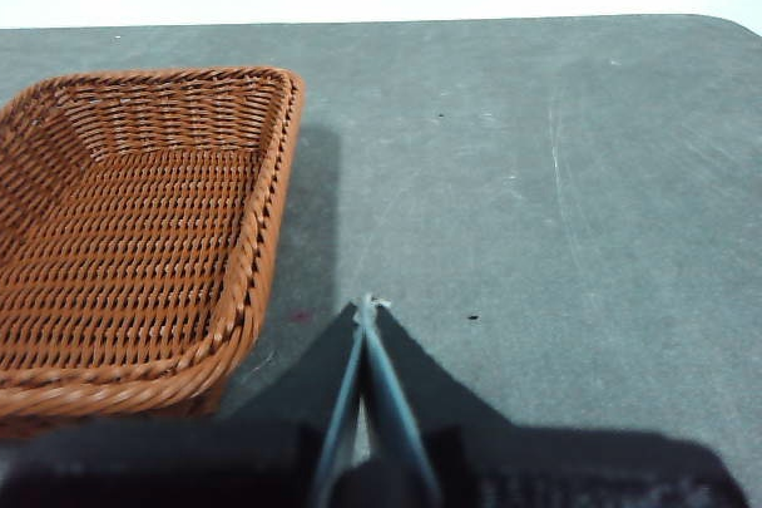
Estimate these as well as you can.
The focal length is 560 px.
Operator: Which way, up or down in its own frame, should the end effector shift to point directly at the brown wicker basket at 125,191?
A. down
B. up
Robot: A. down
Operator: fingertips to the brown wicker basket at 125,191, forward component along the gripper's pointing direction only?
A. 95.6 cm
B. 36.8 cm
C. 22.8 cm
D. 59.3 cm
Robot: C. 22.8 cm
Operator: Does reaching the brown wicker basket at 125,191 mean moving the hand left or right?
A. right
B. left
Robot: B. left
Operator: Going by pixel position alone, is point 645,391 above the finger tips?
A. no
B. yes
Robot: A. no
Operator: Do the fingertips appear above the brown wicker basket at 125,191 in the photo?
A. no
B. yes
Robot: A. no
